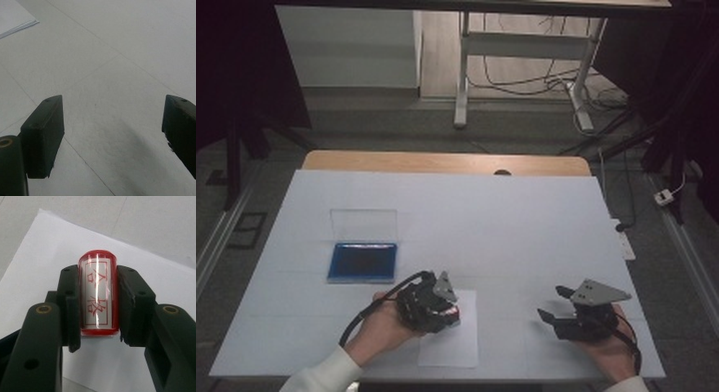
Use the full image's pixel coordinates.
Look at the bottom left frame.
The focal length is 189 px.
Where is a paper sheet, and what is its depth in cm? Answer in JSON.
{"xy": [160, 283], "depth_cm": 13.9}
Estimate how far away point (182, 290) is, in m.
0.139
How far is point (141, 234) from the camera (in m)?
0.148
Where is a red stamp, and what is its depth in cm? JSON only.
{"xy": [98, 296], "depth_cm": 10.1}
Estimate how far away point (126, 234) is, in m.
0.147
